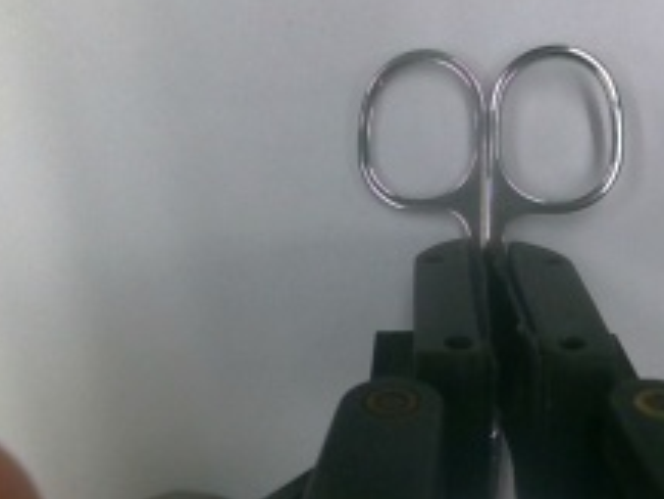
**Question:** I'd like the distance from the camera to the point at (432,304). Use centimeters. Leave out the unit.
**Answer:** 8.0

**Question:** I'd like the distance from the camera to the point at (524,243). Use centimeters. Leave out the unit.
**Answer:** 10.6

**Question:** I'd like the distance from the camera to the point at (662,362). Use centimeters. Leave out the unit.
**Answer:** 10.3

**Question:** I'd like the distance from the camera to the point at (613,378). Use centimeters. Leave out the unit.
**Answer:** 6.8

